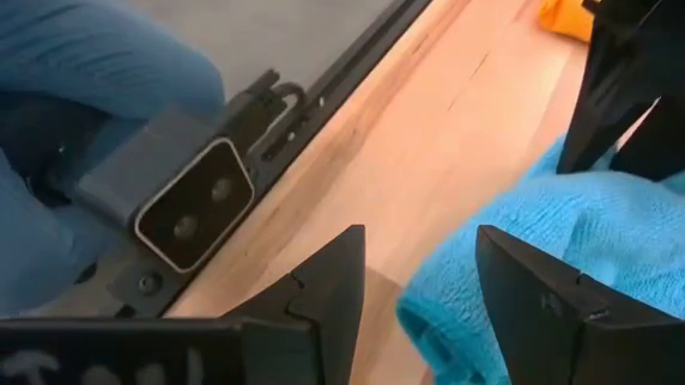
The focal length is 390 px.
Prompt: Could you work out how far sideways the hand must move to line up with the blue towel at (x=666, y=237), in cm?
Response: Relative to the jaws, the side-to-side position of the blue towel is 10.6cm right.

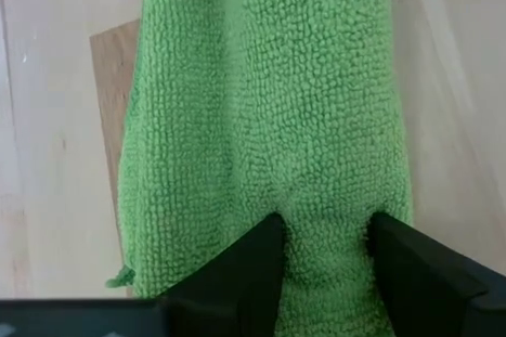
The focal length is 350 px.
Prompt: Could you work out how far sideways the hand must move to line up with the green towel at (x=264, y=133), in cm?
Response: Relative to the jaws, the side-to-side position of the green towel is 1.8cm left.

